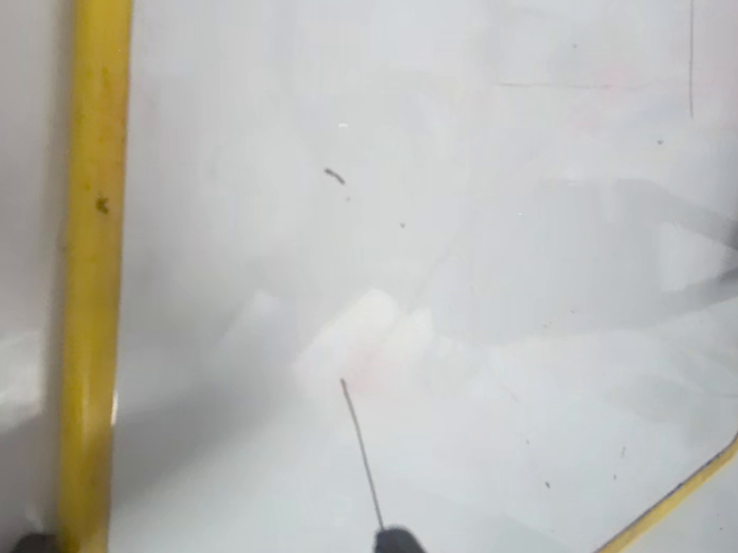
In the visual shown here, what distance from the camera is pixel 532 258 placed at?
170mm

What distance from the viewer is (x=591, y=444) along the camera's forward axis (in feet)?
0.730

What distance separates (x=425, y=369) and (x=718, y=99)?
0.457 ft

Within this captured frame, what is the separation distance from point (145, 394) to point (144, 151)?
0.108ft

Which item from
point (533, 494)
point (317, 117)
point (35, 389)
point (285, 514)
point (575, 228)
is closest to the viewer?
point (35, 389)

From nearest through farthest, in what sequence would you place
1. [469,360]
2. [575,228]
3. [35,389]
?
[35,389], [469,360], [575,228]

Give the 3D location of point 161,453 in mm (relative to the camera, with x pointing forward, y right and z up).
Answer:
(104, -31, -24)

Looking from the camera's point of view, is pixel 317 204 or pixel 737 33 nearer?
pixel 317 204

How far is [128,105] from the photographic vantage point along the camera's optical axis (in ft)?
0.272

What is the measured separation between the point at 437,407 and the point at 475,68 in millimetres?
65

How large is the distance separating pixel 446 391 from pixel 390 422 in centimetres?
1.7

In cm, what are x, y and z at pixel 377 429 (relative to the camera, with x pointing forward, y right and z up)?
(14.2, 0.0, -2.6)

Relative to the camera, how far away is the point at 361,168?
0.388 feet

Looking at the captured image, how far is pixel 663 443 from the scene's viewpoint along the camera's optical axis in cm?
27.0

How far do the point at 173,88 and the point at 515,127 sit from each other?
83 millimetres

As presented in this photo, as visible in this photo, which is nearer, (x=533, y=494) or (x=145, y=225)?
(x=145, y=225)

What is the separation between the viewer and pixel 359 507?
14.5cm

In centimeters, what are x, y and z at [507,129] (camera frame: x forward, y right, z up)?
(14.9, 2.6, 2.8)

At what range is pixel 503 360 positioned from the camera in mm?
172

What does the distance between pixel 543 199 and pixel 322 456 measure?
2.89 inches

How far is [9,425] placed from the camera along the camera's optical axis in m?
0.083

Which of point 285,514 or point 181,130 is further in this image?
point 285,514

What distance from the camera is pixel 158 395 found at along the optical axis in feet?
0.329
